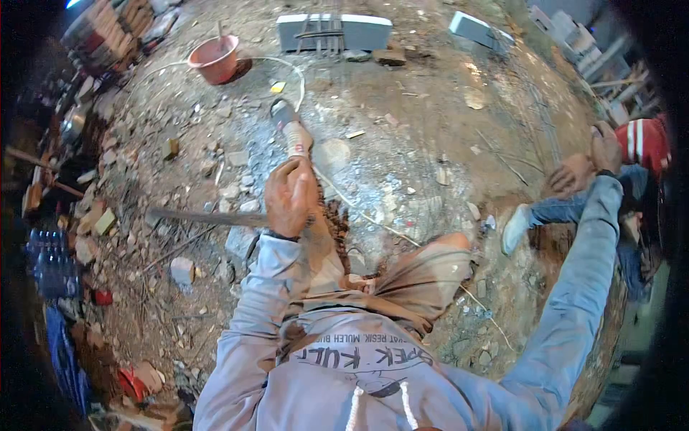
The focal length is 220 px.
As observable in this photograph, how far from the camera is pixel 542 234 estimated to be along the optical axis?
2.652ft

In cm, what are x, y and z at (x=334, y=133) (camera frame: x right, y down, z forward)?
(-1.6, -32.5, 89.8)

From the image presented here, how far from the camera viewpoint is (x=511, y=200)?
0.883m

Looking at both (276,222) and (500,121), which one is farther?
(500,121)

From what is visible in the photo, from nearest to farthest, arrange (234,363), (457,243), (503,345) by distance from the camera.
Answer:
1. (234,363)
2. (457,243)
3. (503,345)

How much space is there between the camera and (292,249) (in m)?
0.351

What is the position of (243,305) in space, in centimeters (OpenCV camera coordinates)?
(-15.7, 15.7, 31.8)

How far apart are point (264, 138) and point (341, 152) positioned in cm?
34.0

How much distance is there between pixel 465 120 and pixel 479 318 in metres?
0.990

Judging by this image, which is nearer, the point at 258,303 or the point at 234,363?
the point at 234,363

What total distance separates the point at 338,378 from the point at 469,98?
1405mm

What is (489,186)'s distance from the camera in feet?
2.957

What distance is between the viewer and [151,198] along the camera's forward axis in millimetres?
798

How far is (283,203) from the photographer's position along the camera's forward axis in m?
0.344

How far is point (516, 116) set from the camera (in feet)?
3.315

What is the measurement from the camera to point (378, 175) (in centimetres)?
87.1

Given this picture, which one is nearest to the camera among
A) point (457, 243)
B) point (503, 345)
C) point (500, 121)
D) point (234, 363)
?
point (234, 363)

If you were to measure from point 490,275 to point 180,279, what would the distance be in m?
1.369

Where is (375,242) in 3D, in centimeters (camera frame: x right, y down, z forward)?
(13.8, 12.2, 81.9)

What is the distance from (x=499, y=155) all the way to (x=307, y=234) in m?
1.054

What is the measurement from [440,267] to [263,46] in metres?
1.404

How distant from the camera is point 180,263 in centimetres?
74.1
